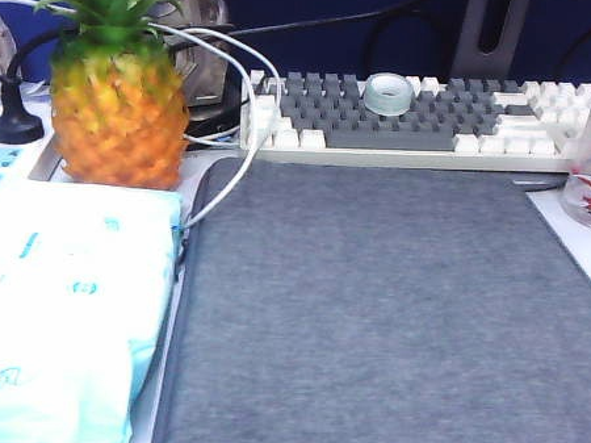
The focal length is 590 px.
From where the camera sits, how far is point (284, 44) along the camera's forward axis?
65.5 centimetres

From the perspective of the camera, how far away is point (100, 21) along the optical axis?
0.416 meters

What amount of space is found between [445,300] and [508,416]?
0.091 m

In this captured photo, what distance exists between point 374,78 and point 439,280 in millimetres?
253

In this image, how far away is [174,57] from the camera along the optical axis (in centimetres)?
51.0

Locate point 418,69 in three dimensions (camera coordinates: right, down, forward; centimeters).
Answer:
(14.0, -17.4, 68.2)

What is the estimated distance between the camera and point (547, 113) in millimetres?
589

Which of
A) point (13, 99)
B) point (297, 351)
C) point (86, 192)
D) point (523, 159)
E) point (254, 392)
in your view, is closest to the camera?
point (254, 392)

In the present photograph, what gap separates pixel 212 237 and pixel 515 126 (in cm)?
32.6

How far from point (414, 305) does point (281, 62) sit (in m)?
0.386

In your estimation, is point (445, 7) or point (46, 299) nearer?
point (46, 299)

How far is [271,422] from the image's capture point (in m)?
0.280

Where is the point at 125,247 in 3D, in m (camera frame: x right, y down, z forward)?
(-0.099, 0.015, 0.350)

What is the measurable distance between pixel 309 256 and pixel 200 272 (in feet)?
0.246

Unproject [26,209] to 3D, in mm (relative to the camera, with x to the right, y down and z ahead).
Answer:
(-164, -7, 370)

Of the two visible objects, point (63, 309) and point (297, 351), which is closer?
point (63, 309)

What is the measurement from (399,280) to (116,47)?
25.3 cm

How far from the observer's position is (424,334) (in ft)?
1.130

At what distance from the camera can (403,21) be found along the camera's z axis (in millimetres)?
652

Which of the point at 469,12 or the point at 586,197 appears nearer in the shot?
the point at 586,197

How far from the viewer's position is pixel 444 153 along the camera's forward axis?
529 millimetres

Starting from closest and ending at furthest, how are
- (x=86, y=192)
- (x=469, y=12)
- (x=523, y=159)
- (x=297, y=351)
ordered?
(x=297, y=351) < (x=86, y=192) < (x=523, y=159) < (x=469, y=12)

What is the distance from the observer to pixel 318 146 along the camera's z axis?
526 mm
